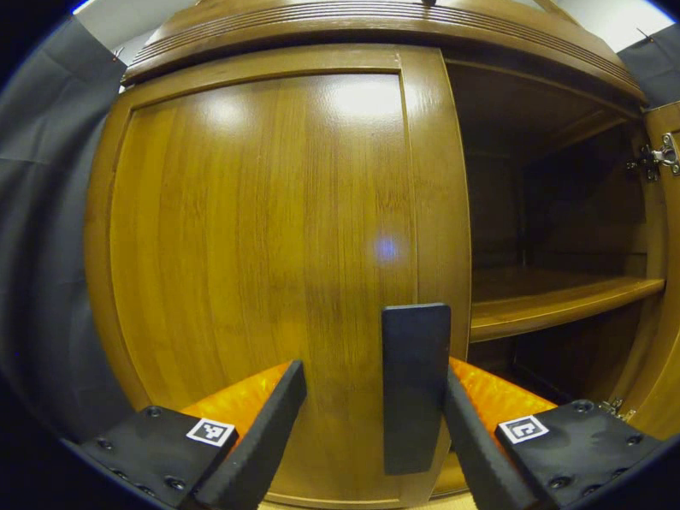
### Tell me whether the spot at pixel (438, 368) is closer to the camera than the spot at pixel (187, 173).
Yes

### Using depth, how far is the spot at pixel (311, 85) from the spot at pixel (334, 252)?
~12.3 cm

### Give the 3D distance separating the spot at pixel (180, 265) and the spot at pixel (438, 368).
~16.0 cm

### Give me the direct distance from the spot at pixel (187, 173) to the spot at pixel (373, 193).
~11.9 cm

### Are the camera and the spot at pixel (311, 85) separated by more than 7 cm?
Yes

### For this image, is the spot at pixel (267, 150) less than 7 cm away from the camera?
No

